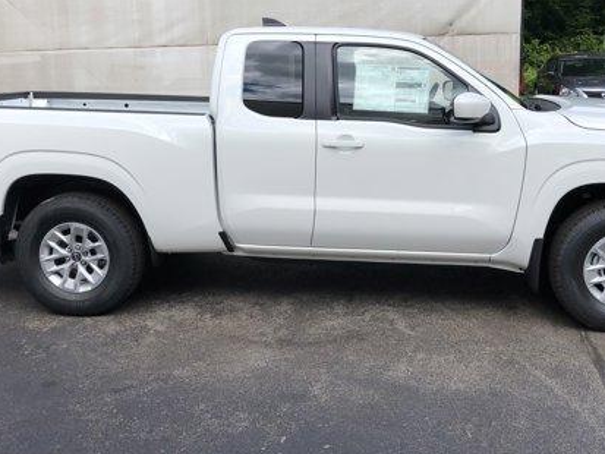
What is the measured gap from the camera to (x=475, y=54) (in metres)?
9.11

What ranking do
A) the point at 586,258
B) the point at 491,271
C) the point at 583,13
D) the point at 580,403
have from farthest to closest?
1. the point at 583,13
2. the point at 491,271
3. the point at 586,258
4. the point at 580,403

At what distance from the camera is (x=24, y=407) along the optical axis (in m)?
3.93

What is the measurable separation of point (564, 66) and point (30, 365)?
14.2 m

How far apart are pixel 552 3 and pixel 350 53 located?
26.8m

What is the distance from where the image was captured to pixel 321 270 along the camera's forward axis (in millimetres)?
6126

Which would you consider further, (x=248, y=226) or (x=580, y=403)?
(x=248, y=226)

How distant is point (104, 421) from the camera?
12.4 ft

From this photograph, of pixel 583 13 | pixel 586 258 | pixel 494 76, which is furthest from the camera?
pixel 583 13

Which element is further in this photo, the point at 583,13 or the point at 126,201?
the point at 583,13

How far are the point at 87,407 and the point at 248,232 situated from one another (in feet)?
5.08

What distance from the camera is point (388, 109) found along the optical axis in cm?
474

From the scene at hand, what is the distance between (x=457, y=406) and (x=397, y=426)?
0.38 meters

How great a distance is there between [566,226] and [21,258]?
11.6 feet

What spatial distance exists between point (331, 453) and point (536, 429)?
0.98 metres

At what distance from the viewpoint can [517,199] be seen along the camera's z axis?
4625 mm

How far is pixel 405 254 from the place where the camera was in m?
4.84

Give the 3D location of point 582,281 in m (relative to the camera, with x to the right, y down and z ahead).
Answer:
(1.72, 0.34, 4.65)

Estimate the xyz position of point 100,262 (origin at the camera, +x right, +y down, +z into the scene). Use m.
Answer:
(-1.35, 0.24, 5.15)

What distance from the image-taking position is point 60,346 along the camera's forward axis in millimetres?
4702

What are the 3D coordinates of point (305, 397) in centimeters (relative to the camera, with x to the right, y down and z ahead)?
(2, 88, 395)

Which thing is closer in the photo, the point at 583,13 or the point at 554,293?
the point at 554,293

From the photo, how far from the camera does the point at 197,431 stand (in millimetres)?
3653
